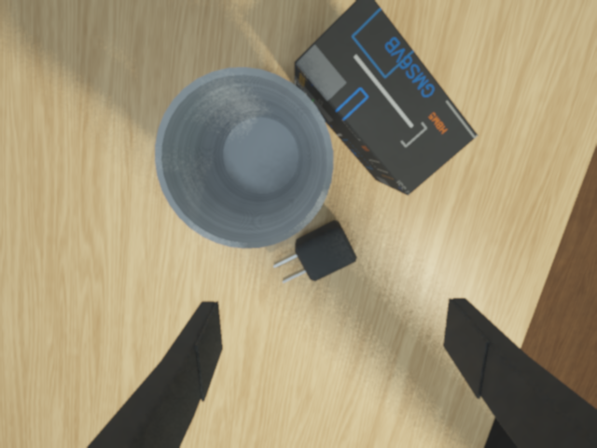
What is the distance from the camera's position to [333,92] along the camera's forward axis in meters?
0.152

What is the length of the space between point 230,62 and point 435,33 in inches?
5.05

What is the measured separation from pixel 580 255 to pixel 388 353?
1.180 meters

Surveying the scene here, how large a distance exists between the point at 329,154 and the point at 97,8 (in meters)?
0.177

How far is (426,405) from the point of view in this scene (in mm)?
274

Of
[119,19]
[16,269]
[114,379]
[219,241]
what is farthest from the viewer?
[114,379]

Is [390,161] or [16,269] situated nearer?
[390,161]

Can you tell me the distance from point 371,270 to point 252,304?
3.61 inches

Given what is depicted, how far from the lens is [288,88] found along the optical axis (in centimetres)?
14.2

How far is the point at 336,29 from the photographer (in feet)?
0.478

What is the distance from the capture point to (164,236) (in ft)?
0.781

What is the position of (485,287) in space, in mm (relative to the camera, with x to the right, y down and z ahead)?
(139, 47, 250)

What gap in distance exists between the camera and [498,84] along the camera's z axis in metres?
0.217

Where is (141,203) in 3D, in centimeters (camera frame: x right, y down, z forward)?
(-10.8, -1.4, 23.2)

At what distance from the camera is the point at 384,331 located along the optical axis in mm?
258

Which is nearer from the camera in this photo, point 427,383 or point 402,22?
point 402,22

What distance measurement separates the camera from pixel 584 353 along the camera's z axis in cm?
117.6
